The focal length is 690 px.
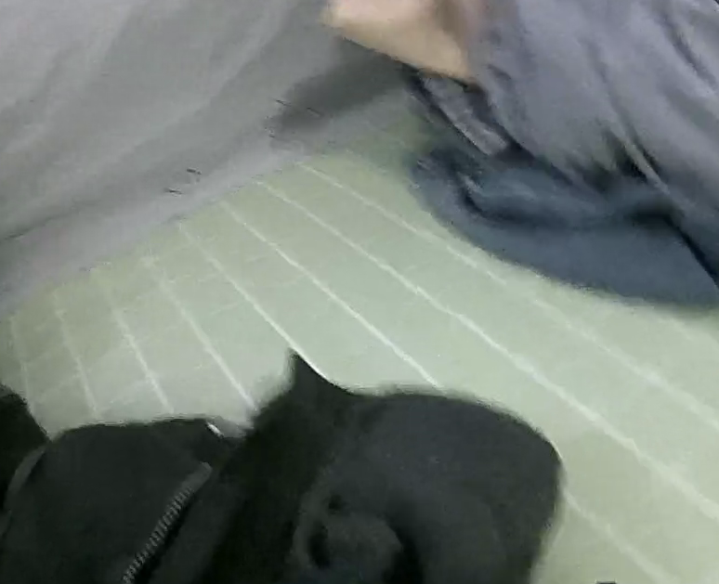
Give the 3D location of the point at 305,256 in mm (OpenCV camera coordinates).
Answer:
(-35, -23, 449)

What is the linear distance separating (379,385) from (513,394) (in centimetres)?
6.4

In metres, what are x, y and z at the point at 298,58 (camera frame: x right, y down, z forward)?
(-0.053, -0.197, 0.560)

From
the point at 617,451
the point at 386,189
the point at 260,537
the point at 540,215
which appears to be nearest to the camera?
the point at 260,537

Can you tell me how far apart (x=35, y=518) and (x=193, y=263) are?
267mm

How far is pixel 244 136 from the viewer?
1.865ft

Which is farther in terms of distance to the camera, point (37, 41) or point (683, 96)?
point (37, 41)

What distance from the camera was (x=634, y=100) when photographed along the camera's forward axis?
1.027 ft

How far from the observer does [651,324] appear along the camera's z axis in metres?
0.327

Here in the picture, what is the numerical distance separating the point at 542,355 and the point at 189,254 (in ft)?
0.895

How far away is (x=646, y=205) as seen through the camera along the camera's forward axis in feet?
1.111

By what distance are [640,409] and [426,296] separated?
13.9 centimetres

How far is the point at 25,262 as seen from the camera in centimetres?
51.6

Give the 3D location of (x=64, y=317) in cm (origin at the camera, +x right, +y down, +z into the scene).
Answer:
(-21.2, 1.1, 47.0)

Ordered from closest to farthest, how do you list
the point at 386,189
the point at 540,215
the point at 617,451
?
1. the point at 617,451
2. the point at 540,215
3. the point at 386,189

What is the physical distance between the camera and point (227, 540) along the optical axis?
8.78 inches

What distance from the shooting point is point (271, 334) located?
38.9cm

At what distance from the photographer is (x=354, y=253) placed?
17.24 inches

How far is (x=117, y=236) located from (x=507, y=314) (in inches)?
13.11

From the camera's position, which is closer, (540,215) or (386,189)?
(540,215)

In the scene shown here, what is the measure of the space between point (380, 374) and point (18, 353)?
278 mm

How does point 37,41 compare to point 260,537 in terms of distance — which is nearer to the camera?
point 260,537

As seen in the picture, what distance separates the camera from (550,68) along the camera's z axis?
33.7 cm
